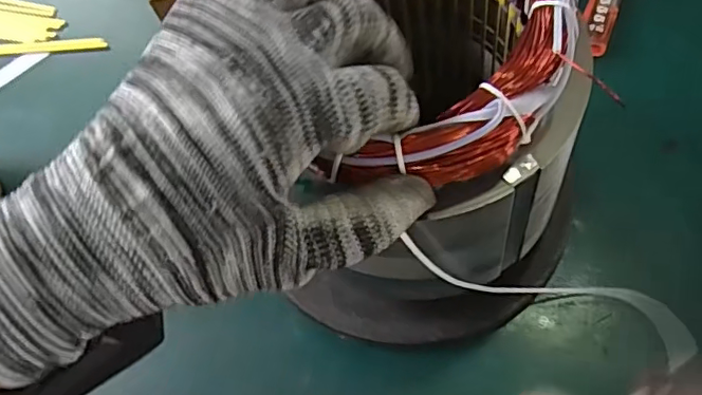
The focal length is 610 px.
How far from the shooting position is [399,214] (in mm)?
204

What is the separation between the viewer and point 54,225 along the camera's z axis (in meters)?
0.179

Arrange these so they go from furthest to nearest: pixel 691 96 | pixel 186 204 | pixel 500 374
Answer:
pixel 691 96
pixel 500 374
pixel 186 204

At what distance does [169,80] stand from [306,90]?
0.042 metres

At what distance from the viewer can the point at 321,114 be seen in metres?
0.179

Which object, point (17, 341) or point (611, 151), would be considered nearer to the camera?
point (17, 341)

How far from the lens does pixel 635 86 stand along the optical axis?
40.1 centimetres

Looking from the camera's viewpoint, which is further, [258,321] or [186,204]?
[258,321]

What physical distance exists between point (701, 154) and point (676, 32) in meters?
0.105

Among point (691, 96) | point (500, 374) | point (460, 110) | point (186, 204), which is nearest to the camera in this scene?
point (186, 204)

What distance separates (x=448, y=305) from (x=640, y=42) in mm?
244

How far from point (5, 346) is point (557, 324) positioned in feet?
0.881

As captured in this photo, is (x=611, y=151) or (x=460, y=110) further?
(x=611, y=151)

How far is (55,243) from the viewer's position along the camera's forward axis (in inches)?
7.02

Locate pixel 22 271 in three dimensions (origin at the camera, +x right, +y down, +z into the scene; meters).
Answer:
(-0.089, 0.020, 0.178)

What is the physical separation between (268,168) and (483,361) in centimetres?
21.9

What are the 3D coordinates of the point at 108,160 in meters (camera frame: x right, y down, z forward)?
(-0.068, -0.011, 0.180)

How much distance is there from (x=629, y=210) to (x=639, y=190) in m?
0.015

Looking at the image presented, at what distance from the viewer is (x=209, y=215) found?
0.178 m

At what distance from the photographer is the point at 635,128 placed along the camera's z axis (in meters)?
0.390

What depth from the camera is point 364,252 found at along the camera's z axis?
0.202 metres

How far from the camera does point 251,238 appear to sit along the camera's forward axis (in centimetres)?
18.5

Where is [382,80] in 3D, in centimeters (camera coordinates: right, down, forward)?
(1.0, -3.7, 18.8)
